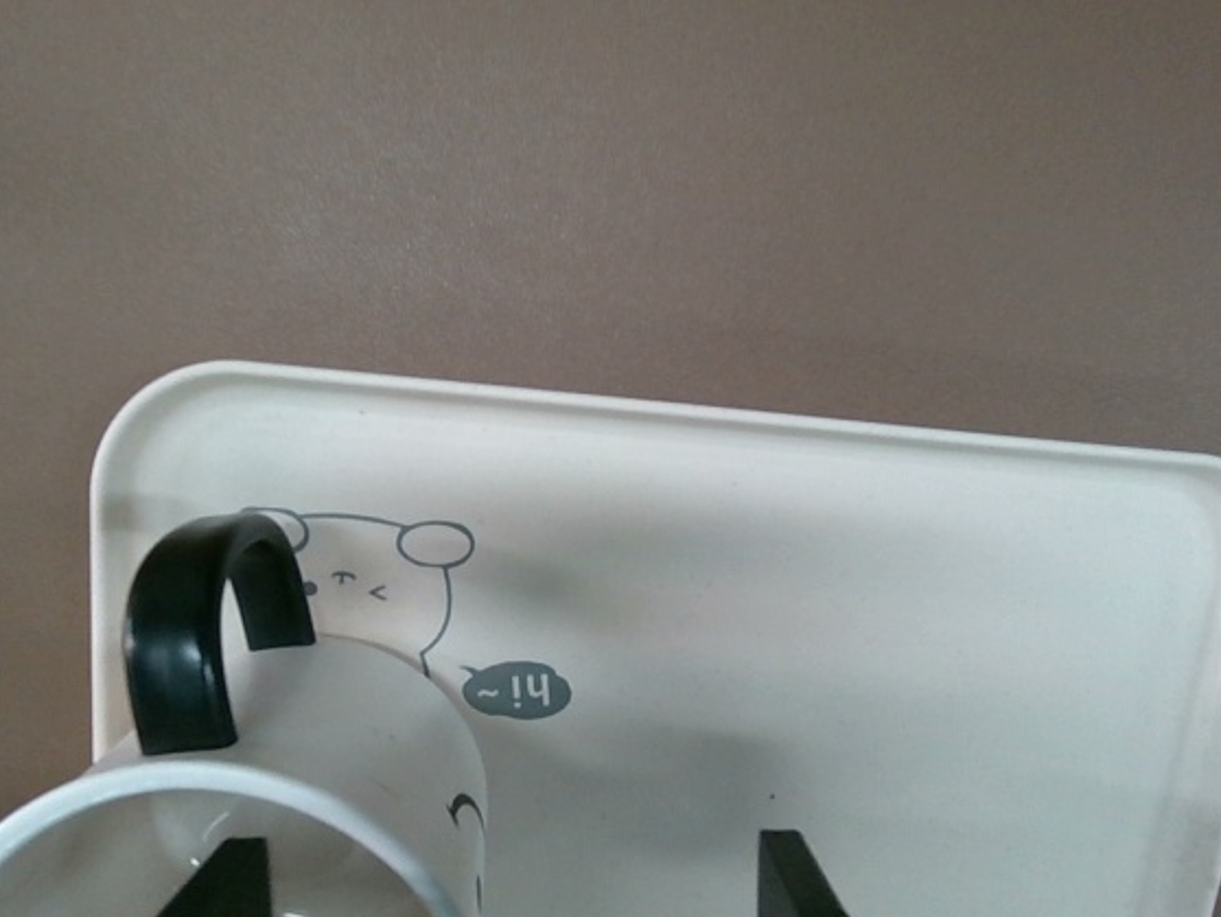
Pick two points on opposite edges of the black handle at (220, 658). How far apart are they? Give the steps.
Actual size ≈ 4.3 cm
Edge pixels: (205, 519), (230, 743)
Apparent size = √((230 - 205)² + (743 - 519)²) = 225 px
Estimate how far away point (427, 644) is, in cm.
22.1
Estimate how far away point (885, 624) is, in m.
0.231
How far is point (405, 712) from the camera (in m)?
0.191
